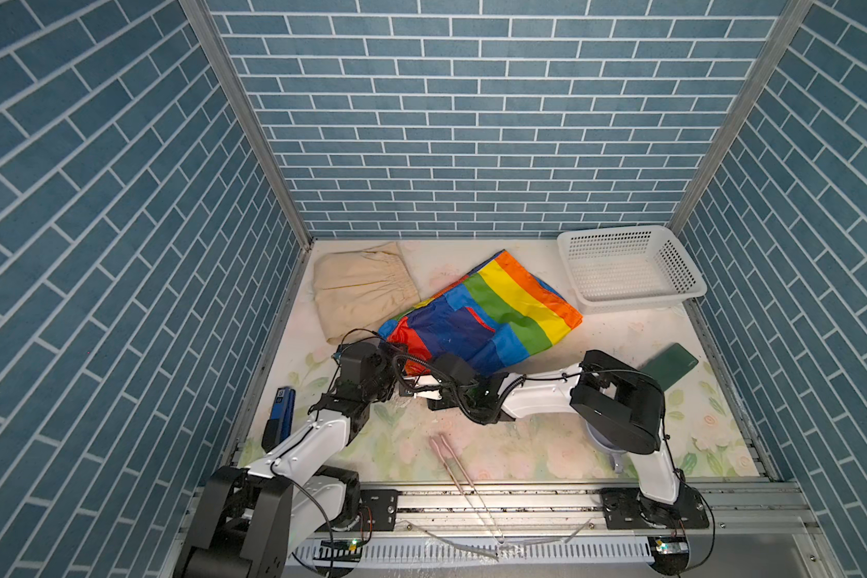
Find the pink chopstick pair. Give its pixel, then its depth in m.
(450, 451), 0.798 m
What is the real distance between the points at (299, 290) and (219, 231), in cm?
30.1
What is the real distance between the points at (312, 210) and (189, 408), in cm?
64.0
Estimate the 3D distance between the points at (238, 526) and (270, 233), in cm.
80.6
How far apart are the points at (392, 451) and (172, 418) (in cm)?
42.1
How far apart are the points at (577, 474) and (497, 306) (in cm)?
45.0
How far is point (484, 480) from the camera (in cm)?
79.8
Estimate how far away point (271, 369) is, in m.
0.95
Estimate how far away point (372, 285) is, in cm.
107.1
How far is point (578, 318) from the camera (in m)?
1.01
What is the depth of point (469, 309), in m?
1.05
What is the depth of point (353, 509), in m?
0.67
